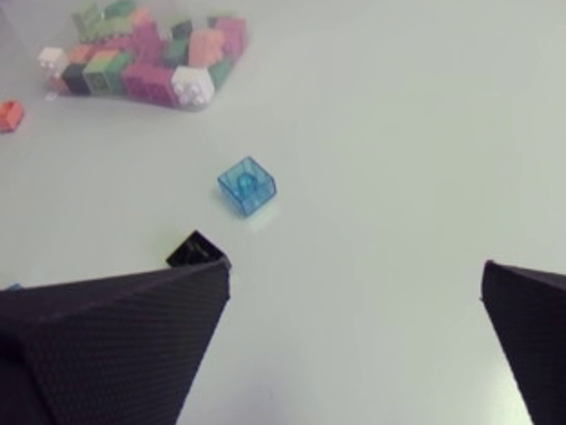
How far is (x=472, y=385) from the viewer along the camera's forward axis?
225 mm

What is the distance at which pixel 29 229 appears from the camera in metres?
0.339

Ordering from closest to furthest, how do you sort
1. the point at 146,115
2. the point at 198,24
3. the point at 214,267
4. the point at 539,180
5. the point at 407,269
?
the point at 214,267
the point at 407,269
the point at 539,180
the point at 198,24
the point at 146,115

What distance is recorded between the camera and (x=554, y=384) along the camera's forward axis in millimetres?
63

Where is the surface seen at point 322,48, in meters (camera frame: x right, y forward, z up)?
(0.039, 0.423, 0.178)

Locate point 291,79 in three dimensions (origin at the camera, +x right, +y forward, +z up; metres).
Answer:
(0.006, 0.399, 0.133)

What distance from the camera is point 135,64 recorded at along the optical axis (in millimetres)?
355

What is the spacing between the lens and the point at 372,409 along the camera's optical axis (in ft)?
0.753

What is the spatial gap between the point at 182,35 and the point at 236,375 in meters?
0.260

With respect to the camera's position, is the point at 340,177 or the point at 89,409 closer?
the point at 89,409

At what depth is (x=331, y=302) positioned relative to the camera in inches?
10.70

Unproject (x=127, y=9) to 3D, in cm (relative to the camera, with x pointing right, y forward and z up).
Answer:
(-13.4, 29.1, 15.7)

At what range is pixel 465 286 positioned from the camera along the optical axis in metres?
0.262

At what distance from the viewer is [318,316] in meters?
0.267

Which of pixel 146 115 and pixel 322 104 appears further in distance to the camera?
pixel 146 115

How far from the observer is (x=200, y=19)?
322 millimetres

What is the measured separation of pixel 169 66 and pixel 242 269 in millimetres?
195

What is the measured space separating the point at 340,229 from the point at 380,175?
0.059m

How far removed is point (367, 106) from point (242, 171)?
0.447ft

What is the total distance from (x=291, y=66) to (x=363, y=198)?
181 mm

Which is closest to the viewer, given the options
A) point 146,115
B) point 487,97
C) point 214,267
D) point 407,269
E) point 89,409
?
point 89,409

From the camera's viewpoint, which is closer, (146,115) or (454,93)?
(454,93)

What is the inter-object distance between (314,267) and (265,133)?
0.136 m
